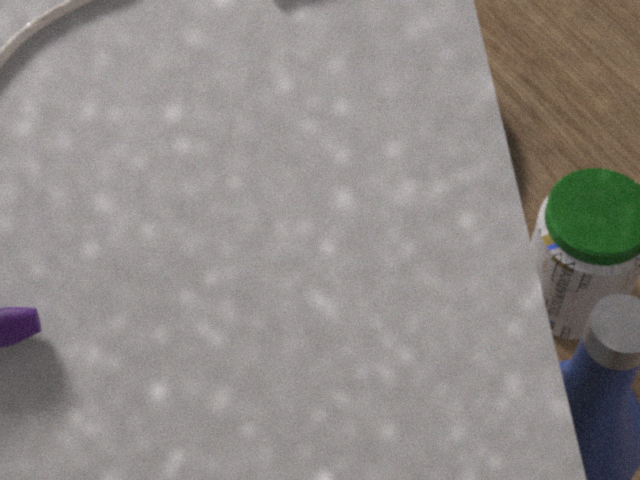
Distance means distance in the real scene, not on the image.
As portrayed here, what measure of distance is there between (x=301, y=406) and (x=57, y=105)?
0.12 metres

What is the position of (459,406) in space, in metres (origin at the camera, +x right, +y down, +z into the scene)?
(0.034, 0.040, 0.263)

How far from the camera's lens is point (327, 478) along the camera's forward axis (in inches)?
9.98

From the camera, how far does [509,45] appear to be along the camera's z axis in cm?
98.1

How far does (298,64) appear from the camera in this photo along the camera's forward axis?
0.32 m

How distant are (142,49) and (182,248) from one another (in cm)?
7.2

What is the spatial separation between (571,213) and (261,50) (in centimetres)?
45.6

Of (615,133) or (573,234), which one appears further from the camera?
(615,133)

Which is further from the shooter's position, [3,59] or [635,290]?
[635,290]

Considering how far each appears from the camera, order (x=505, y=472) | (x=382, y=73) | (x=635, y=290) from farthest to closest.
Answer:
(x=635, y=290), (x=382, y=73), (x=505, y=472)

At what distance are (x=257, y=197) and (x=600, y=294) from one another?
0.51m

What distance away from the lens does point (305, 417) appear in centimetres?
26.2

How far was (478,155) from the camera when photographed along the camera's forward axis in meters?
0.30

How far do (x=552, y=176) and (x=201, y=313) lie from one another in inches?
26.26

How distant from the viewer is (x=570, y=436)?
0.848ft

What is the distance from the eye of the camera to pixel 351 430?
260mm

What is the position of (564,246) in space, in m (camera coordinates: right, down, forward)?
(0.164, 0.004, 0.734)

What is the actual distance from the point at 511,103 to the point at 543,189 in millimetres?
93

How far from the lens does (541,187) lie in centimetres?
89.7

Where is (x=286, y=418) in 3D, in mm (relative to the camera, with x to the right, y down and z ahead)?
(-8, 43, 262)

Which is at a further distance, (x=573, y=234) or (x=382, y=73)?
(x=573, y=234)

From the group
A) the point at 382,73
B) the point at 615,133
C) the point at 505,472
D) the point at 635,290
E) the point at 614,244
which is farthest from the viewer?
the point at 615,133

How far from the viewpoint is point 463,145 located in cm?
30.5
